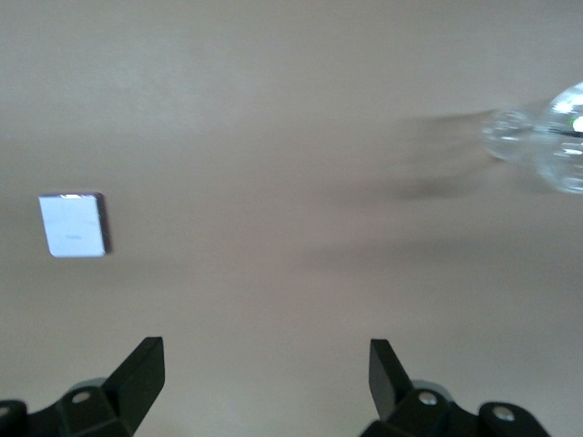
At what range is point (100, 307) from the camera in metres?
0.513

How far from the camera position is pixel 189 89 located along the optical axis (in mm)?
430

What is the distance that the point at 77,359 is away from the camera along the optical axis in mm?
538

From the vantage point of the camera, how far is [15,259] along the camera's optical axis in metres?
0.496

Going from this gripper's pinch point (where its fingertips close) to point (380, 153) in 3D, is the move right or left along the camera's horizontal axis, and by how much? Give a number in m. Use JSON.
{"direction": "right", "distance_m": 0.120}

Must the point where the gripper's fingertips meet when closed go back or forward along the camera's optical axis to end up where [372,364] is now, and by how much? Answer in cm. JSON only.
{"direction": "back", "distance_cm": 2.0}

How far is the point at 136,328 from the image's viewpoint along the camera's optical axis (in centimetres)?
52.0

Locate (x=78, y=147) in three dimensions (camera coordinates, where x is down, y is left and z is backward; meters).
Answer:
(-0.093, 0.278, -0.452)

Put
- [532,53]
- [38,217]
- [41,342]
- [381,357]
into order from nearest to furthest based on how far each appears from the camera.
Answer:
[381,357], [532,53], [38,217], [41,342]

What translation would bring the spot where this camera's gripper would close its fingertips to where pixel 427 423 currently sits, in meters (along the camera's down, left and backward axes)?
(-0.005, -0.047, 0.070)

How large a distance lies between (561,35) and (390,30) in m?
0.196

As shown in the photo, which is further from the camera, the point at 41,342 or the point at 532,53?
the point at 41,342

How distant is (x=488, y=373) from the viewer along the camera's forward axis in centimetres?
52.5

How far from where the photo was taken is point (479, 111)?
42.7 cm

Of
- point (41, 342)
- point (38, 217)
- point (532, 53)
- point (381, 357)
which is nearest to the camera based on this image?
point (381, 357)

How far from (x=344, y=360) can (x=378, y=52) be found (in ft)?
1.392

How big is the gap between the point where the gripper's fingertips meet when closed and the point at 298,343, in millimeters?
377

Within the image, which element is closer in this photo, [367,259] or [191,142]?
[191,142]

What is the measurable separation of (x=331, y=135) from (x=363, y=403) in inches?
16.18

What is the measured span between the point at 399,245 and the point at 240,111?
271 millimetres

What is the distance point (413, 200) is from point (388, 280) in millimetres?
116

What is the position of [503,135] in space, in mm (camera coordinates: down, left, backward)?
(-105, -260, -433)

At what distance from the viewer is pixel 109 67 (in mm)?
426

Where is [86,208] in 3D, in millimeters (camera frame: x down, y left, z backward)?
(-15, 274, -464)

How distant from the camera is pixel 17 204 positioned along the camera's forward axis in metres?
0.474

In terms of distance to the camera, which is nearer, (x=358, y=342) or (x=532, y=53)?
(x=532, y=53)

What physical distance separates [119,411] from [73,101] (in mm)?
445
